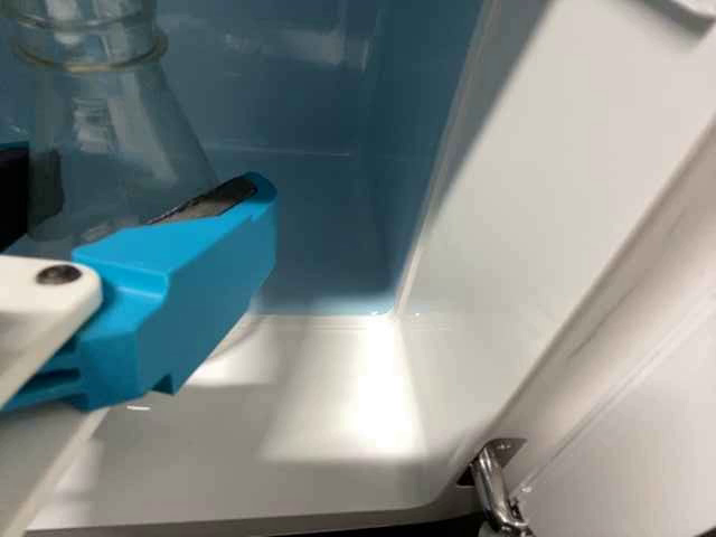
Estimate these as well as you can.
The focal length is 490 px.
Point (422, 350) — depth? 7 in
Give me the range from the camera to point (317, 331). 8 in
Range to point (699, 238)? 3 in
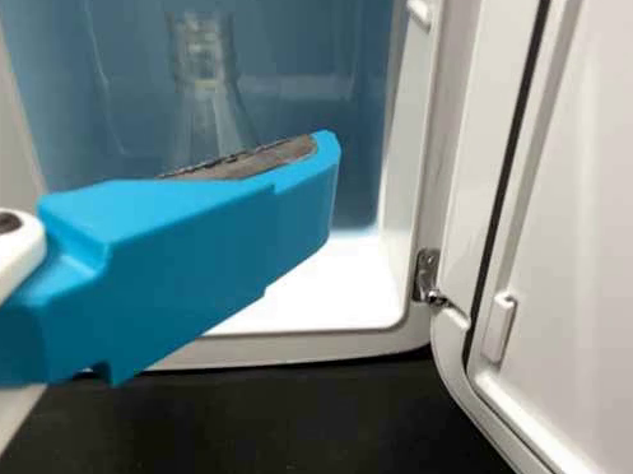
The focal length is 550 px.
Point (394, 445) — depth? 11 in
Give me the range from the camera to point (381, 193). 14 in
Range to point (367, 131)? 15 in
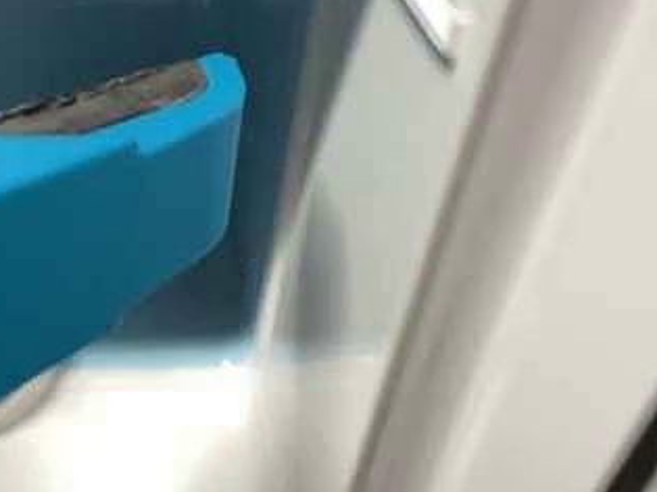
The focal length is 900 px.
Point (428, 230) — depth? 6 in
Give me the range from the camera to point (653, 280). 5 in
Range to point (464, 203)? 6 in
